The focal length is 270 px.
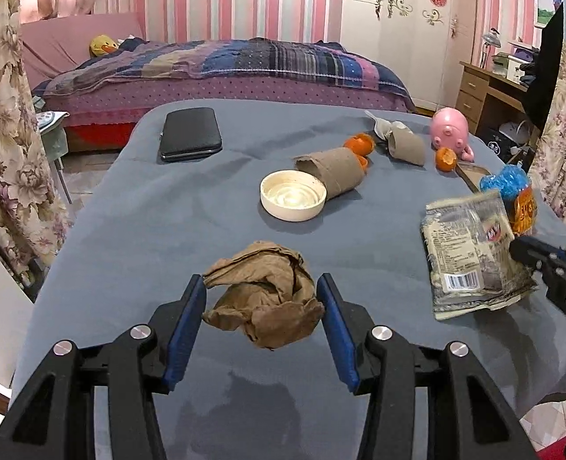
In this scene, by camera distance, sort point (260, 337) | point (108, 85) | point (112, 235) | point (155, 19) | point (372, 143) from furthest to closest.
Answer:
1. point (155, 19)
2. point (108, 85)
3. point (372, 143)
4. point (112, 235)
5. point (260, 337)

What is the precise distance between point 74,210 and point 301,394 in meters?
1.216

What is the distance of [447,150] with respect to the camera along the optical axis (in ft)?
1.172

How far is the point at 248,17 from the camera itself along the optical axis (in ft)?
7.654

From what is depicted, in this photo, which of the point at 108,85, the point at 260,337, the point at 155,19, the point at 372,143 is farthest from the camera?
the point at 155,19

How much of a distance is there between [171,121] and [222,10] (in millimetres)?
2978

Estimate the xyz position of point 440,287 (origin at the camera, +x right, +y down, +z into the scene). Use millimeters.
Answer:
(125, 47, 187)

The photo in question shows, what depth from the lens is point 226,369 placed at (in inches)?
5.60

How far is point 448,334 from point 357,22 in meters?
2.733

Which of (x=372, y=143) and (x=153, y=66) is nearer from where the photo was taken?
(x=372, y=143)

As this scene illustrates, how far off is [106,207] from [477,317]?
13.93 inches

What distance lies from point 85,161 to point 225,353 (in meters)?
1.690

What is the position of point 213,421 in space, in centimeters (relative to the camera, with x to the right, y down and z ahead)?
(-3.5, 10.4, 11.7)

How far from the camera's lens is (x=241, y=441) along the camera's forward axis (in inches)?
4.35

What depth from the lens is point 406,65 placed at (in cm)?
219.0

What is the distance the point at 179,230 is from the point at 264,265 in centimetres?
12.7

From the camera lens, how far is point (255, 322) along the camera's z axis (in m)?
0.101

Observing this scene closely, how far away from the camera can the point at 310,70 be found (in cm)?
109.6

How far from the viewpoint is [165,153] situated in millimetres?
303

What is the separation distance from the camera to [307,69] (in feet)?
3.594

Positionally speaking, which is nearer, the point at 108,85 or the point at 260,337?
the point at 260,337

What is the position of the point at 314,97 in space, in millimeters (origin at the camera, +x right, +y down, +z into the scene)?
(155, -612, 1160)

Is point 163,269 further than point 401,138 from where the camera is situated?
No
